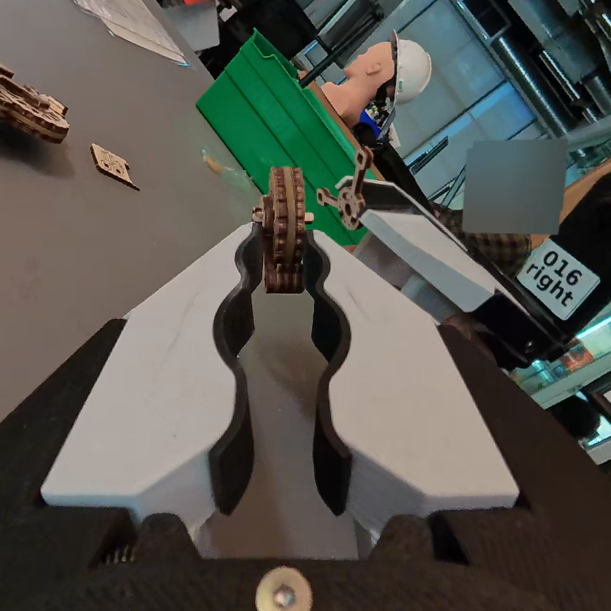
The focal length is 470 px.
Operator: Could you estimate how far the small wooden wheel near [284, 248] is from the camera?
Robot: 14.2 cm.
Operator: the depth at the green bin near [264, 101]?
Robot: 49.2 cm.
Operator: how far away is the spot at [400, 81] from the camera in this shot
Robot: 164.4 cm.
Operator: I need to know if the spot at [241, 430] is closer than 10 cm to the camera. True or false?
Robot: True.
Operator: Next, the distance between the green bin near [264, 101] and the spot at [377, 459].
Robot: 48.8 cm.
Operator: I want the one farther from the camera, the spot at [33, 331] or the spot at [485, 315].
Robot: The spot at [485, 315].
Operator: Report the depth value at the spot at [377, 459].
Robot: 7.1 cm.
